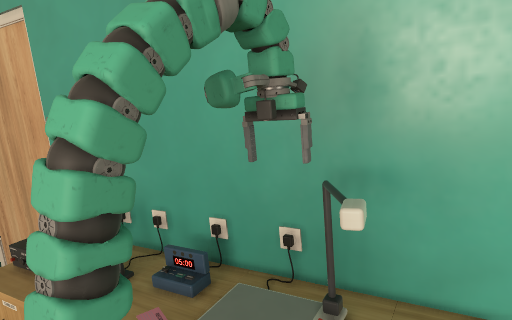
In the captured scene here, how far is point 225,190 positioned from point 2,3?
1627mm

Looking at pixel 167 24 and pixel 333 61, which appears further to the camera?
pixel 333 61

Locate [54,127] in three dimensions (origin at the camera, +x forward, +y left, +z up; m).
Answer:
(0.415, 0.231, 0.037)

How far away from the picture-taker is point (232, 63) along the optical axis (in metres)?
1.272

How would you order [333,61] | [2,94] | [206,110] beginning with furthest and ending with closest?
[2,94], [206,110], [333,61]

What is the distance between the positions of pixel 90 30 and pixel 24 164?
110.1 centimetres

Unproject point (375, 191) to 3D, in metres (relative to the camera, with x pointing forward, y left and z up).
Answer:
(1.109, -0.366, -0.097)

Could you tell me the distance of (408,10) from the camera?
3.152 feet

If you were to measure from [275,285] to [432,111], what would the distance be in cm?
77.9

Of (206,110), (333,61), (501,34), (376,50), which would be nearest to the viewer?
(501,34)

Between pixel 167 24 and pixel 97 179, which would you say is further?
pixel 167 24

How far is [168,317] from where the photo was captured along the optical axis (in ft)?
3.833

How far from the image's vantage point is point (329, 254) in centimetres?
103.8

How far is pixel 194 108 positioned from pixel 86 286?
1.041m

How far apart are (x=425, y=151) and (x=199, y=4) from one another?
0.783m

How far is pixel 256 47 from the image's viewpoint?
25.75 inches

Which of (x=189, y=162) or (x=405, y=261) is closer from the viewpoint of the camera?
(x=405, y=261)

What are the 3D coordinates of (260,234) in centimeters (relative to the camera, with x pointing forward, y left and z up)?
(136.9, -1.7, -28.2)

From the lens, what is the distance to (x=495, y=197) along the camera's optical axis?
0.950 m

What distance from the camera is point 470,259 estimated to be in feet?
3.323

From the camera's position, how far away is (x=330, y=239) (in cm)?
102.9

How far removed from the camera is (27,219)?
2.353m

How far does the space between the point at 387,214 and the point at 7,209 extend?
2507 mm
